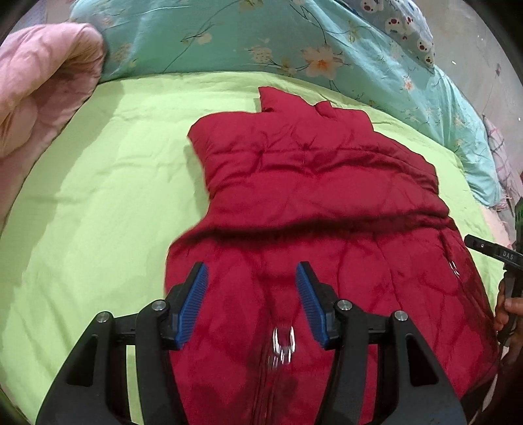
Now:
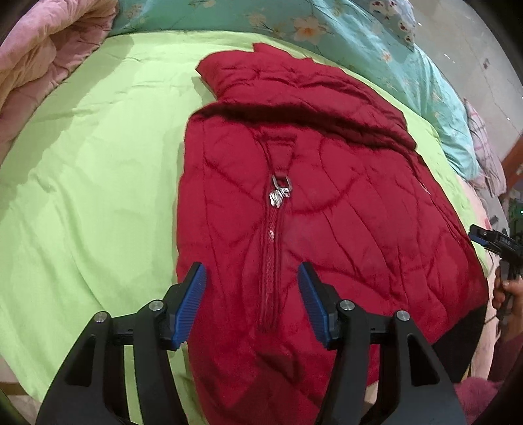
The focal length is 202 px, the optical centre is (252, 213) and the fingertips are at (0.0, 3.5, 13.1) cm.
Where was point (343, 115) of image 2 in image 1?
[372, 213]
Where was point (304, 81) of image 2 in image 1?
[323, 164]
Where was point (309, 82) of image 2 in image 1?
[329, 165]
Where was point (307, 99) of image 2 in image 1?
[327, 203]
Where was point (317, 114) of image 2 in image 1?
[339, 221]
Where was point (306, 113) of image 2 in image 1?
[324, 223]
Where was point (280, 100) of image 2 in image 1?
[289, 215]
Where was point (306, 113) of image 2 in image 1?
[324, 222]
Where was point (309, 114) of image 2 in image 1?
[328, 223]
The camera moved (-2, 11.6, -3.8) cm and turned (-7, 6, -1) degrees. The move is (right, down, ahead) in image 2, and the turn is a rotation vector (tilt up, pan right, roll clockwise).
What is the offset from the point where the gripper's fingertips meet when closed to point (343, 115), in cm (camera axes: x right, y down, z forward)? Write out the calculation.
Same point in image 1: (372, 213)
Lens distortion: too large to triangulate
Depth by eye: about 24.1 cm
Right of the camera: about 12.9 cm
Down from the camera: about -13.9 cm
From the fingertips = (right, down, depth) - fingertips = (12.9, -13.9, 24.1) - (0.0, 3.5, 13.1) = (12.9, -17.4, 11.0) cm
Would closing now pinch that exact spot? no
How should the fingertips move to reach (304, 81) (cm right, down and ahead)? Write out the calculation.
Same point in image 1: (323, 164)
Lens distortion: too large to triangulate
Depth by eye: about 24.4 cm
Right of the camera: about 7.7 cm
Down from the camera: about -19.5 cm
From the fingertips = (right, down, depth) - fingertips = (7.7, -19.5, 24.4) - (0.0, 3.5, 13.1) = (7.7, -23.0, 11.3) cm
Would closing now pinch that exact spot? no
